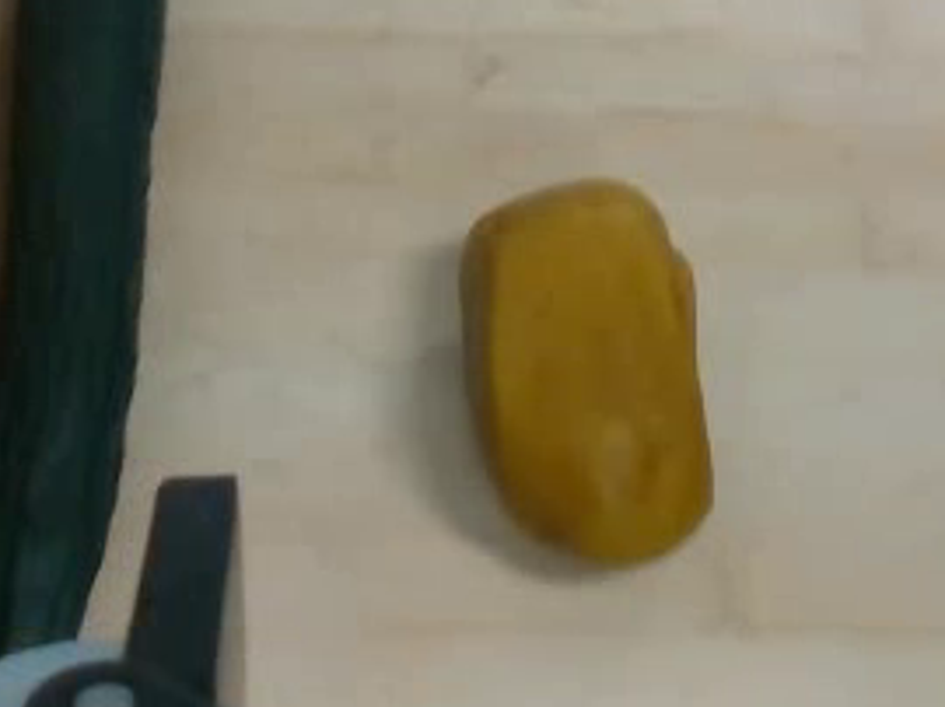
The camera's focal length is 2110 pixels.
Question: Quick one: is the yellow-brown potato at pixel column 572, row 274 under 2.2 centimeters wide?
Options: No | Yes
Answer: No

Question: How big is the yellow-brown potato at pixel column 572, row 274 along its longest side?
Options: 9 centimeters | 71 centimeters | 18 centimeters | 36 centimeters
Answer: 9 centimeters

